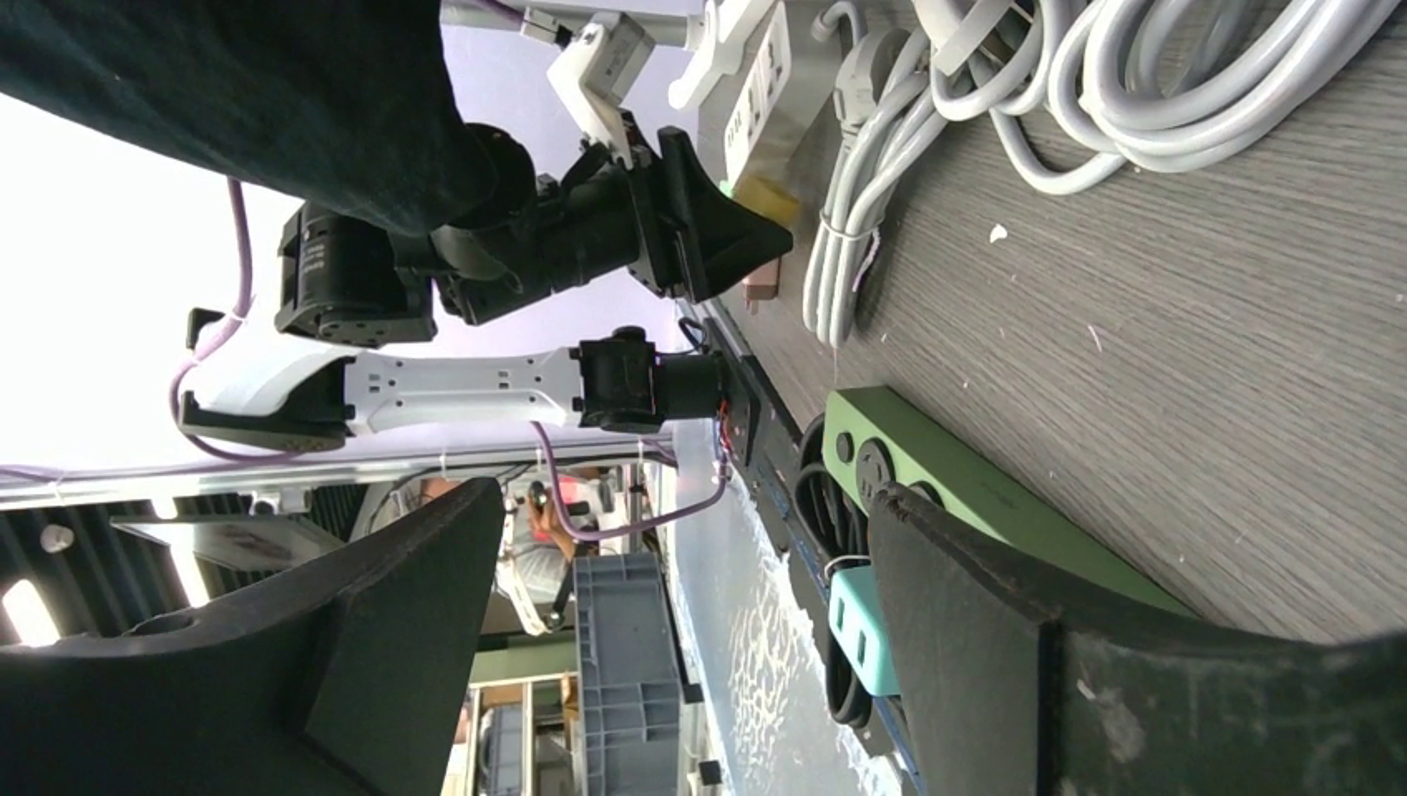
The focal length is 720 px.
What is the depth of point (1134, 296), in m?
0.21
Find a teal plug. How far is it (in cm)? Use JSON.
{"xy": [856, 621], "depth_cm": 22.8}
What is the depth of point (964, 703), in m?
0.10
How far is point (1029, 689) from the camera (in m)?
0.08
